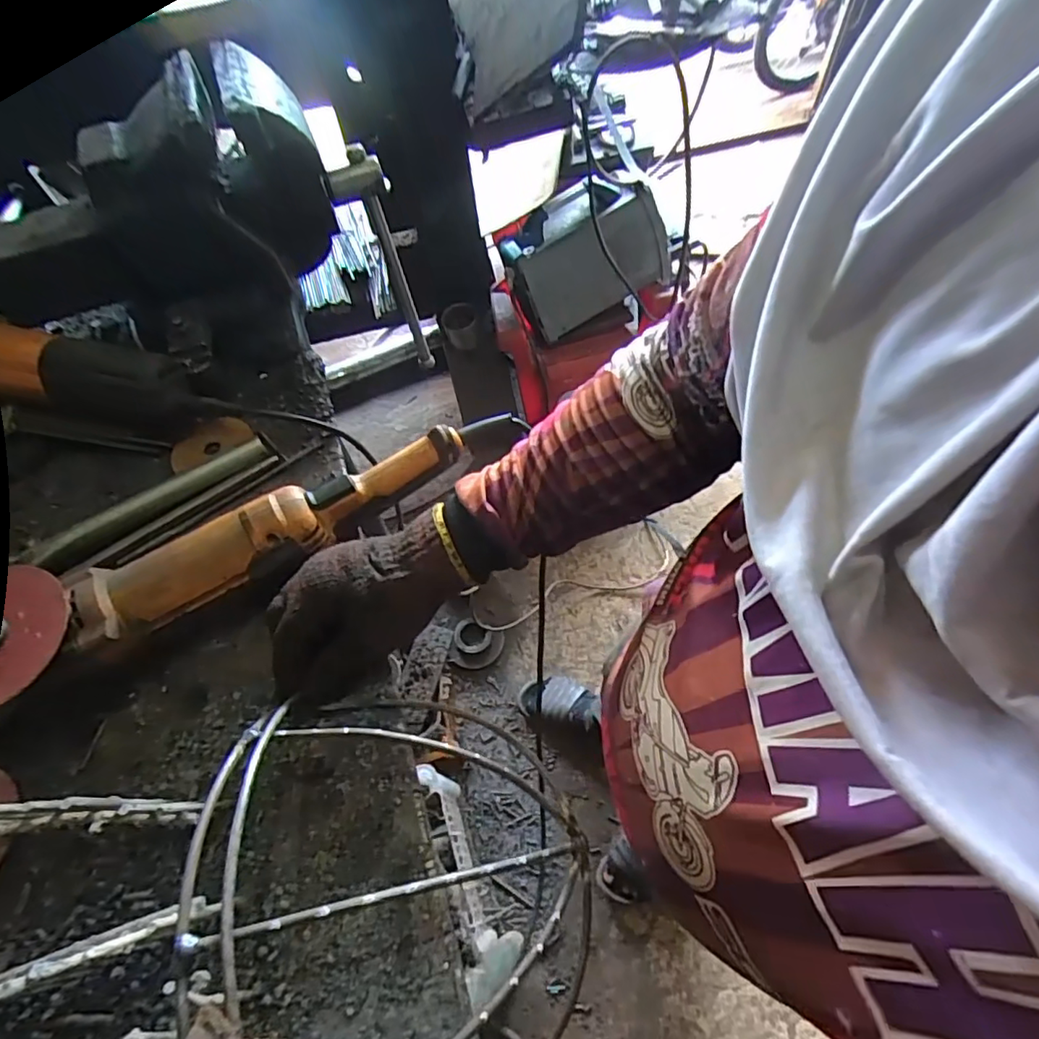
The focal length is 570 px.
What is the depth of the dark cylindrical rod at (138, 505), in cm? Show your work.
Edges: (39, 566), (264, 443)
Actual size ≈ 22.5 cm
Size in the image = sqrt((264 - 39)^2 + (566 - 443)^2) = 256 px
Distance from the camera = focal length * actual size / size in the image = 570 * 22.5 / 256 = 50.1 cm
